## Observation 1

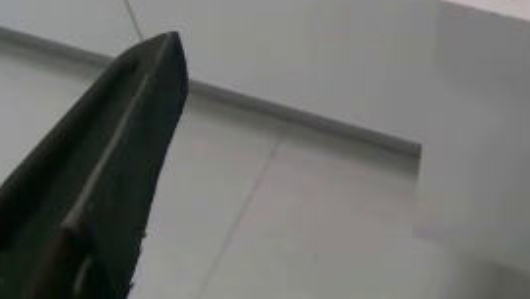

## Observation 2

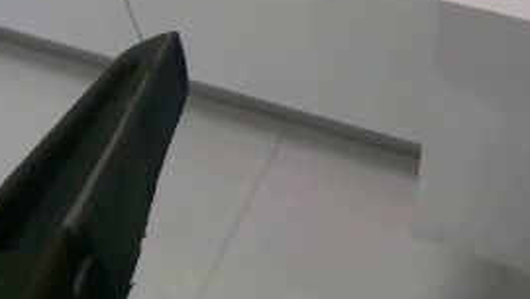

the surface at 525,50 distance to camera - 25.0 centimeters
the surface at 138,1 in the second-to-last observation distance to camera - 68.4 centimeters
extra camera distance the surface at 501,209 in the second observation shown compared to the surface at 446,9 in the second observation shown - 9.1 centimeters
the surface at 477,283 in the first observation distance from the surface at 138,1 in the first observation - 47.0 centimeters
